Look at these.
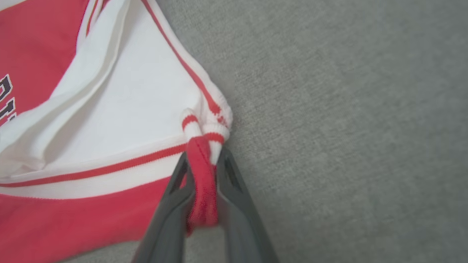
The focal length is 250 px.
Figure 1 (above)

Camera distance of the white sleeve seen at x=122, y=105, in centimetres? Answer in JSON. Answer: {"answer_cm": 11.7}
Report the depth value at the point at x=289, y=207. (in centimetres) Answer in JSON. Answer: {"answer_cm": 9.8}
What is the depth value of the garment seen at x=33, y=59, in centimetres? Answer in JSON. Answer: {"answer_cm": 15.0}
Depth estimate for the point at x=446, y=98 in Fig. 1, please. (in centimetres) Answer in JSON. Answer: {"answer_cm": 8.8}
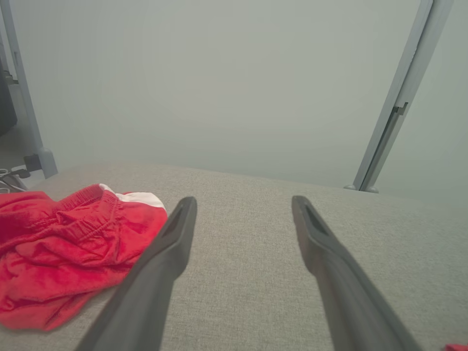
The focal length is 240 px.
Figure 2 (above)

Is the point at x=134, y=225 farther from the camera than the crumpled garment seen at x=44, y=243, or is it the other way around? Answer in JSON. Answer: {"answer": "point at x=134, y=225"}
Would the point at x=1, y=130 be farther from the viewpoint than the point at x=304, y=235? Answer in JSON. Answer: {"answer": true}
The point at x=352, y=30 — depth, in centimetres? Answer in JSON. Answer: {"answer_cm": 53.9}
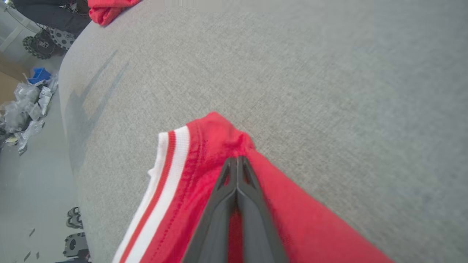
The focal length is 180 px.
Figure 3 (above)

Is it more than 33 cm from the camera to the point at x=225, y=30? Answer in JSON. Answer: {"answer": false}
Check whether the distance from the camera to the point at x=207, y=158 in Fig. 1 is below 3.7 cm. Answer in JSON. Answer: {"answer": false}
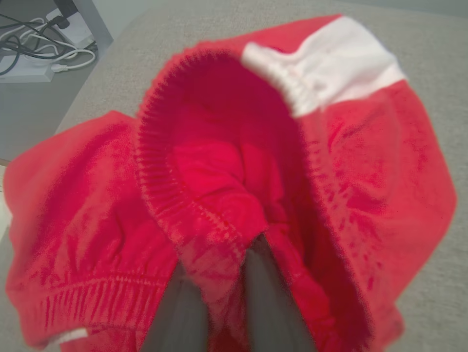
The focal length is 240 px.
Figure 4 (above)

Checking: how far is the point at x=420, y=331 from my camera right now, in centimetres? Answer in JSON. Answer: {"answer_cm": 11.2}
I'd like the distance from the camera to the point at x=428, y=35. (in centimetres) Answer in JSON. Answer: {"answer_cm": 19.9}
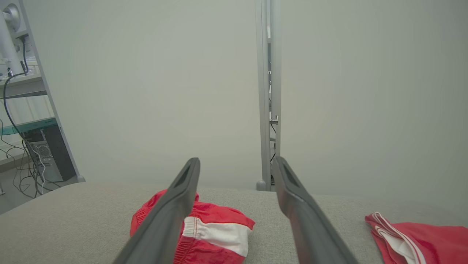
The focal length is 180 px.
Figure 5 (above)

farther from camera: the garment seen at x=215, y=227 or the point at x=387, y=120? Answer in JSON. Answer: {"answer": "point at x=387, y=120"}
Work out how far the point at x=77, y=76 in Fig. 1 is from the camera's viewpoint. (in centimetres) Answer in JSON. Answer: {"answer_cm": 11.9}
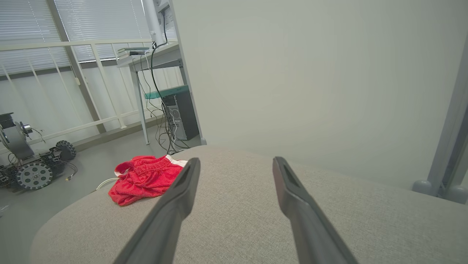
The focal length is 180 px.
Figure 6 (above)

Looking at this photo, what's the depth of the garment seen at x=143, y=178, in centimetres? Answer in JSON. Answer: {"answer_cm": 35.5}
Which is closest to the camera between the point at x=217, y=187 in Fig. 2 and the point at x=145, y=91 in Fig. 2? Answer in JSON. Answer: {"answer": "point at x=217, y=187 in Fig. 2"}
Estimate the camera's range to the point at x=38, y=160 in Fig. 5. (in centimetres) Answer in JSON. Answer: {"answer_cm": 120.4}
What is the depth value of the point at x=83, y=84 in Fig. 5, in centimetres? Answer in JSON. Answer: {"answer_cm": 77.3}
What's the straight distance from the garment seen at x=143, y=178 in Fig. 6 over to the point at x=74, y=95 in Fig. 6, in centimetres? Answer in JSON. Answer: {"answer_cm": 211.8}
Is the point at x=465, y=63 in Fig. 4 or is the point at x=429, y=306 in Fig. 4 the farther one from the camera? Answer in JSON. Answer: {"answer": "point at x=465, y=63 in Fig. 4"}
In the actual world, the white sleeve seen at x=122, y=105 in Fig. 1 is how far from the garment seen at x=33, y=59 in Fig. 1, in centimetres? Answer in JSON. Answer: {"answer_cm": 9.7}
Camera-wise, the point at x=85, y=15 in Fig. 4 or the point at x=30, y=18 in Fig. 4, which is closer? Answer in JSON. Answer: {"answer": "point at x=85, y=15 in Fig. 4"}
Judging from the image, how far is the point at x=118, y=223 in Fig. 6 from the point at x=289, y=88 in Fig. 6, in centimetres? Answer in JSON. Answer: {"answer_cm": 59.9}
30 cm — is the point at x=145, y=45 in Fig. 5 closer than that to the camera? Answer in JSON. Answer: {"answer": false}
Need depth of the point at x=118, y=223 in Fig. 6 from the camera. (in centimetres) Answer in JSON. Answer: {"answer_cm": 30.3}
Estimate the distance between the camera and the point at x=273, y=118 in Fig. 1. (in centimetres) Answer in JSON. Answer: {"answer_cm": 10.4}
